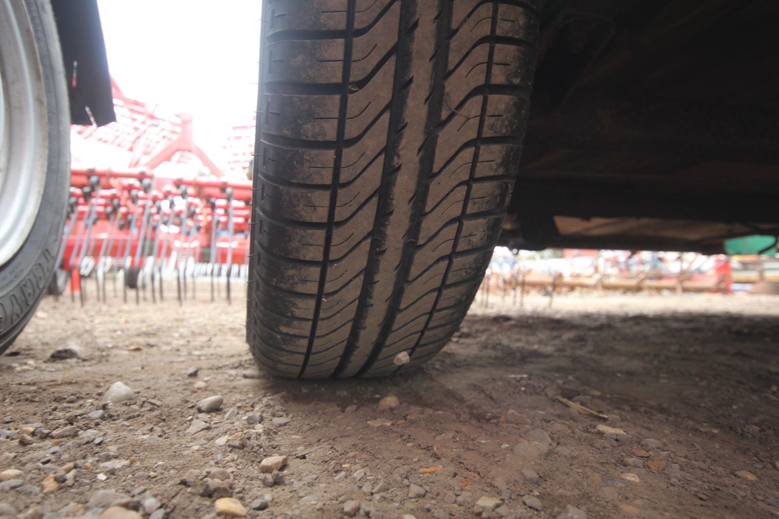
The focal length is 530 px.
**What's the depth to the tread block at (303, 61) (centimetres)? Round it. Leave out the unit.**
31

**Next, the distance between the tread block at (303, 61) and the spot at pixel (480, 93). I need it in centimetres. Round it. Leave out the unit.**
11

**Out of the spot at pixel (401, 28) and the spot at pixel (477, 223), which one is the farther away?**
spot at pixel (477, 223)

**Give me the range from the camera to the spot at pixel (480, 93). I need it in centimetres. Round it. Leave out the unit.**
33

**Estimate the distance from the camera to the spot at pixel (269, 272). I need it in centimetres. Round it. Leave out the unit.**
36

